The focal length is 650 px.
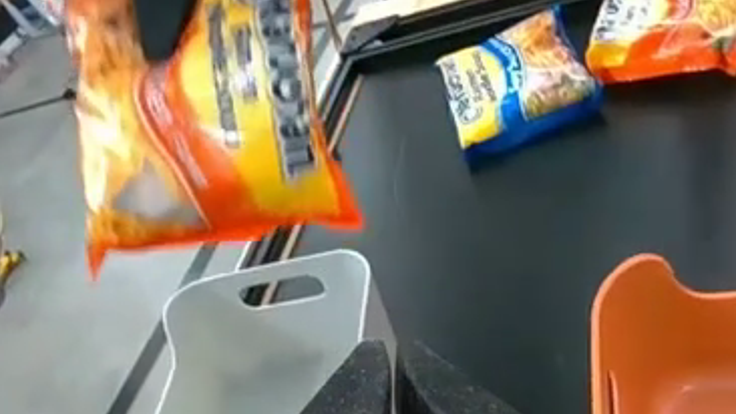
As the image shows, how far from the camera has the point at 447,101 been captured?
23.79 inches

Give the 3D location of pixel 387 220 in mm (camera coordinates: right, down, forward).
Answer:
(14, 11, 510)

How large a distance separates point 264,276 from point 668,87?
0.332 m

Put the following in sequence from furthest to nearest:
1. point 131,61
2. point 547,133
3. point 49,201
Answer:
1. point 49,201
2. point 547,133
3. point 131,61

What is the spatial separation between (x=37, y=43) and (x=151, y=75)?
5737mm

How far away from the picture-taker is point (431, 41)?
0.684 metres

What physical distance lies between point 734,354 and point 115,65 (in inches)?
11.90

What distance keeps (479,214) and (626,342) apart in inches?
7.67

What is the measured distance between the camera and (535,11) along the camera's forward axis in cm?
65.1

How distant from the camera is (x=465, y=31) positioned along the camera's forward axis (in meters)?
0.672

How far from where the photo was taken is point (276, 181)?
25.1cm

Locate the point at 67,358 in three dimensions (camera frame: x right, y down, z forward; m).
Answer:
(-0.986, 0.497, 2.047)

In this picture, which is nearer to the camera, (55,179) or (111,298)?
(111,298)

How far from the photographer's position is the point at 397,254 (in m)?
0.476

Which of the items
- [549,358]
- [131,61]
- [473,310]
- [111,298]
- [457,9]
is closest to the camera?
[131,61]

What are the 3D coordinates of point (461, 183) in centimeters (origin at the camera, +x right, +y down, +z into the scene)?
(7.1, -1.7, 50.9)

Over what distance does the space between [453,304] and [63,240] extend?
2625 millimetres

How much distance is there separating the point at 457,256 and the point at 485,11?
35.2cm

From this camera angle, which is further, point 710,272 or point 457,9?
point 457,9

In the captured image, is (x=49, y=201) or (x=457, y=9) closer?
(x=457, y=9)

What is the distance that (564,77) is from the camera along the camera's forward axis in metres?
0.503

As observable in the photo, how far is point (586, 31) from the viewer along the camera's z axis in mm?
597

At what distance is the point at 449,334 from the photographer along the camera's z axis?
15.84 inches
